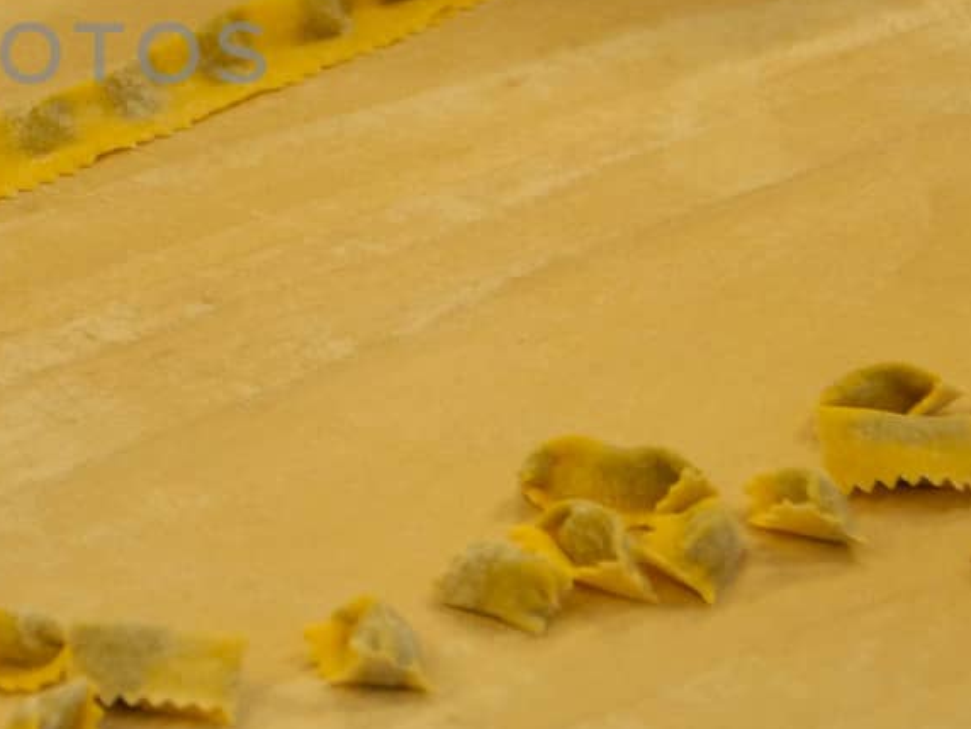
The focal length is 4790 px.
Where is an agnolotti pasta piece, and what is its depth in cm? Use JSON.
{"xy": [611, 478], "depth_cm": 87.8}
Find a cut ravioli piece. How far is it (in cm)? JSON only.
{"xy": [905, 451], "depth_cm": 87.7}
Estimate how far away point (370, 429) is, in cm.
90.1
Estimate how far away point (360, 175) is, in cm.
98.7
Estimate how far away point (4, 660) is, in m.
0.84
